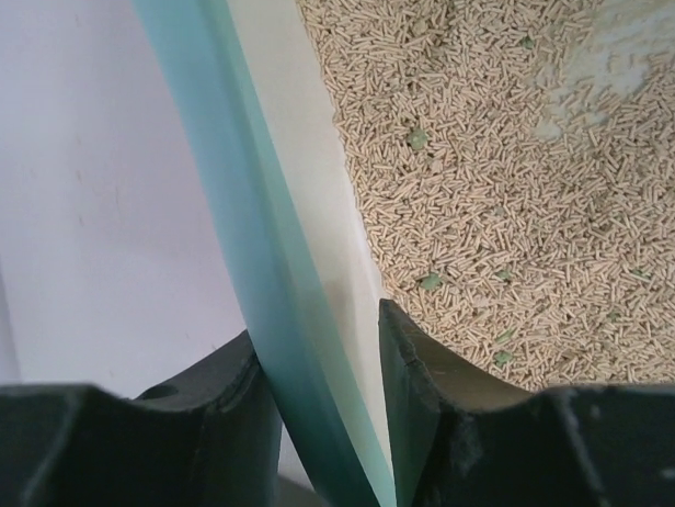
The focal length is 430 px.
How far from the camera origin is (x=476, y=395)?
6.8 cm

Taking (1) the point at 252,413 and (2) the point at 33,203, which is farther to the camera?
(2) the point at 33,203

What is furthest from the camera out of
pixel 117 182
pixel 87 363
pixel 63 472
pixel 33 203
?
pixel 87 363

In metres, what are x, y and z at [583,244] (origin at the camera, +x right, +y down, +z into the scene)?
(0.116, -0.004, 0.199)

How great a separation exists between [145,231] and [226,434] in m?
0.262

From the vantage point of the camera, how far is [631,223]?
18.9cm

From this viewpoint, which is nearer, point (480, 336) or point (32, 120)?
point (480, 336)

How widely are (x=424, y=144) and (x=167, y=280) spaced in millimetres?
198

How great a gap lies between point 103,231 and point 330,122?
0.628 feet

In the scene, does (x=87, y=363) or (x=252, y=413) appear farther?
(x=87, y=363)

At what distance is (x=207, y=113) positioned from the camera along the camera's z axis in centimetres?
8.3

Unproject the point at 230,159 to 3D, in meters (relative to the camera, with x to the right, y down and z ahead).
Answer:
(-0.021, -0.018, 0.084)

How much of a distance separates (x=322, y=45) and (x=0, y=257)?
32.2cm

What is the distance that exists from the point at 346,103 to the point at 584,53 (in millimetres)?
109

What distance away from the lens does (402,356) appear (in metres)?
0.094

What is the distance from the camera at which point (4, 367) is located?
0.383m

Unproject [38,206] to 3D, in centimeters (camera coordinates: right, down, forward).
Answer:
(-22.5, -3.5, 32.1)

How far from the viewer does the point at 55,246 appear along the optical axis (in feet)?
1.070

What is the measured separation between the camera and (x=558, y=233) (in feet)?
0.661

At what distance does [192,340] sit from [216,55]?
0.261 meters

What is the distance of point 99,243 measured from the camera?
0.310 metres

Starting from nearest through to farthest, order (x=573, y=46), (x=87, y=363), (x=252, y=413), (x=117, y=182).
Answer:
(x=252, y=413) → (x=573, y=46) → (x=117, y=182) → (x=87, y=363)

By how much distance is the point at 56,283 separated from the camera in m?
0.338
